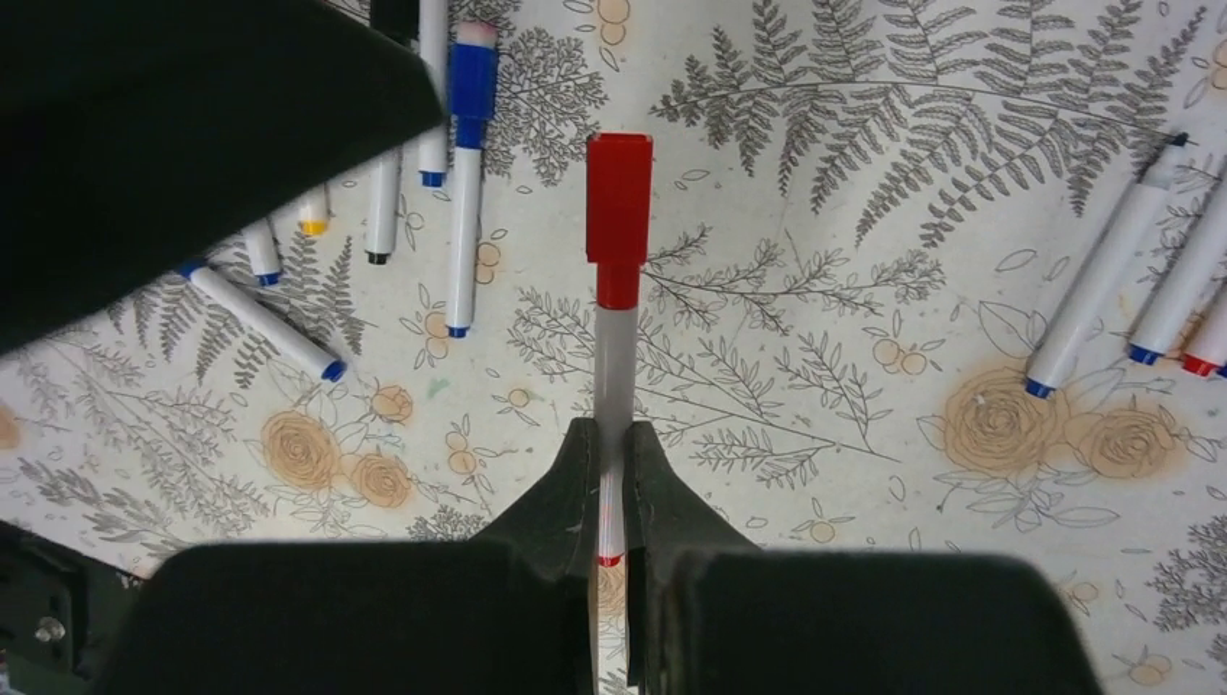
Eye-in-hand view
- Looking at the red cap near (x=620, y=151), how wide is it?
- 1.2 cm
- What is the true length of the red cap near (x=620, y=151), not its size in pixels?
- 3.4 cm
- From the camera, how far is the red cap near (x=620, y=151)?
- 11.4 cm
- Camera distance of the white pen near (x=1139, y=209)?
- 18.9 cm
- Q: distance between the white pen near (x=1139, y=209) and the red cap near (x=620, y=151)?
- 17.5 cm
